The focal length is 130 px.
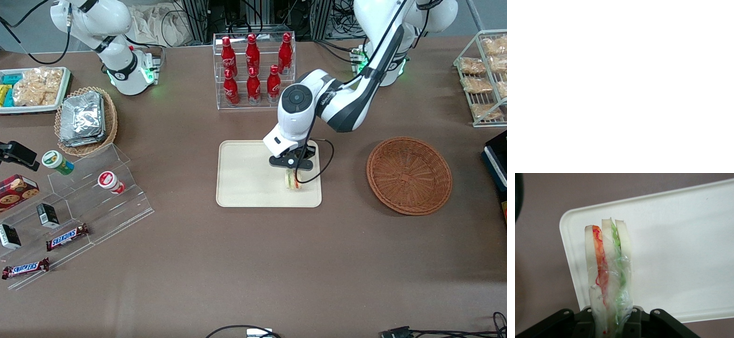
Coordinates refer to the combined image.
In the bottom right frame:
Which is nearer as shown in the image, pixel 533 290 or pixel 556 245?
pixel 556 245

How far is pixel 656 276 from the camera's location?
280 millimetres

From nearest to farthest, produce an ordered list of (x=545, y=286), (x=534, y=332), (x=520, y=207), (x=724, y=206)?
(x=534, y=332)
(x=724, y=206)
(x=520, y=207)
(x=545, y=286)

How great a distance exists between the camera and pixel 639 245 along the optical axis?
269 millimetres

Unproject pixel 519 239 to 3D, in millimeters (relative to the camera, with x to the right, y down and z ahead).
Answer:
(-226, -38, 281)

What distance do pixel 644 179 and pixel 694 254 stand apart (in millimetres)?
173

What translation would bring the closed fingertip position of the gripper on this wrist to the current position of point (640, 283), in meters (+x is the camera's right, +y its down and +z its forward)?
(0.044, 0.003, 0.121)

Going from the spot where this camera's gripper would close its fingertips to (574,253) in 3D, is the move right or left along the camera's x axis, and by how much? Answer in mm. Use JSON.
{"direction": "left", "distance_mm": 95}

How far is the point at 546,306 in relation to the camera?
30.9 centimetres

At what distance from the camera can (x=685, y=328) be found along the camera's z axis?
0.09 meters

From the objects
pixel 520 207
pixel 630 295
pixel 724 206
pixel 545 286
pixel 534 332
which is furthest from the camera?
pixel 545 286

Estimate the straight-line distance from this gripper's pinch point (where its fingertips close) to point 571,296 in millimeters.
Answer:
180

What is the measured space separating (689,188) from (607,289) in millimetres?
243

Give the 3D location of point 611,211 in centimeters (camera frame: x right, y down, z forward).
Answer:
(-2.8, -8.9, 25.9)

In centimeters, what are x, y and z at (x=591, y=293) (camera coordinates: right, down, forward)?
(-2.7, 2.9, 10.6)

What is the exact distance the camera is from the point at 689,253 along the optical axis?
0.875 ft

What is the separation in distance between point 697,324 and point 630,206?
293 millimetres

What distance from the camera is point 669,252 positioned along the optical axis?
0.27m

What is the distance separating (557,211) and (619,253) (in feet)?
0.71

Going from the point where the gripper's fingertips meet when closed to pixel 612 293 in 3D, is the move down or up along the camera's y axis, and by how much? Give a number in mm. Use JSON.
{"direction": "up", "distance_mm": 23}

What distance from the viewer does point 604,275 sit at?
108 millimetres

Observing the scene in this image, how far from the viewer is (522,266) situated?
0.29 meters

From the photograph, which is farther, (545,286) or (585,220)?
(545,286)

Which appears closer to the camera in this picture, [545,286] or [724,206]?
[724,206]

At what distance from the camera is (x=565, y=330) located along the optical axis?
3.73 inches

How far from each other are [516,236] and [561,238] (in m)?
0.10

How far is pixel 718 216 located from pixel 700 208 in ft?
0.13
